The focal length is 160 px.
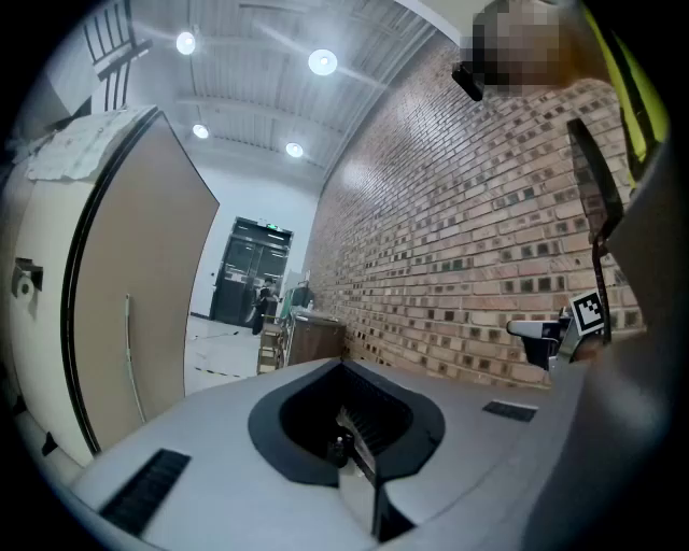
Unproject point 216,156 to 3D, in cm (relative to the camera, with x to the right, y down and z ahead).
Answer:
(-401.8, -375.0, 365.4)

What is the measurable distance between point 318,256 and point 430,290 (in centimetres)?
263.9

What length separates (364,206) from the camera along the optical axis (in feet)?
5.743

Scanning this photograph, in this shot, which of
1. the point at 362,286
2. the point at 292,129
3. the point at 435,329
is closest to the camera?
the point at 435,329

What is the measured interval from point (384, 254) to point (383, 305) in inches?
15.24

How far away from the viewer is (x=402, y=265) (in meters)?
1.027

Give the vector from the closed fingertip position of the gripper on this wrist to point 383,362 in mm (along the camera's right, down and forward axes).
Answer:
(246, 509, 847)

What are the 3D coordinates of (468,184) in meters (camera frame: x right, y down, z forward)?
(0.636, -0.463, 0.647)

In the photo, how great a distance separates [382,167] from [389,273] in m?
1.219

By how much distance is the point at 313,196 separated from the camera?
4947mm

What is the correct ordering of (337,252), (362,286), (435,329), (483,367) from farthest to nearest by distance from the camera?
(337,252), (362,286), (435,329), (483,367)

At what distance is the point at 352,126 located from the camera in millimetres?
3003

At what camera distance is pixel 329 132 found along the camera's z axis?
355.9cm

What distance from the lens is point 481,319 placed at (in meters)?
0.519

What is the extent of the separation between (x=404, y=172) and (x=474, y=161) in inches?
25.30

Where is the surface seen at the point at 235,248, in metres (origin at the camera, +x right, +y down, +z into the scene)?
(-3.076, -0.762, 4.060)

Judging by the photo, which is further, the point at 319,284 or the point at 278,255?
the point at 278,255

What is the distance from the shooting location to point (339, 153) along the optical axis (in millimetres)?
3783

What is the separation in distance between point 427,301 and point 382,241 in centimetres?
65.7

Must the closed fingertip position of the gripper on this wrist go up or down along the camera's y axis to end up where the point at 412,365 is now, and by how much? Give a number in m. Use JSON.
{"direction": "down", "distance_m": 0.428}

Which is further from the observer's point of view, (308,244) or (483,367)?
(308,244)

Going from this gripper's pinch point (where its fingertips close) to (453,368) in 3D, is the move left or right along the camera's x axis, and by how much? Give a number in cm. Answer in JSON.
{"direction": "right", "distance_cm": 46.2}

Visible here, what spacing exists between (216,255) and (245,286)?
1208mm

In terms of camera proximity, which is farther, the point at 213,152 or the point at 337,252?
the point at 213,152

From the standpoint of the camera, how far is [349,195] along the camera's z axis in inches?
91.24

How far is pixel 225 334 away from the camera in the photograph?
305.4 centimetres

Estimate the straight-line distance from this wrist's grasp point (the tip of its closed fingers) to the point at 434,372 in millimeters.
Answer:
786
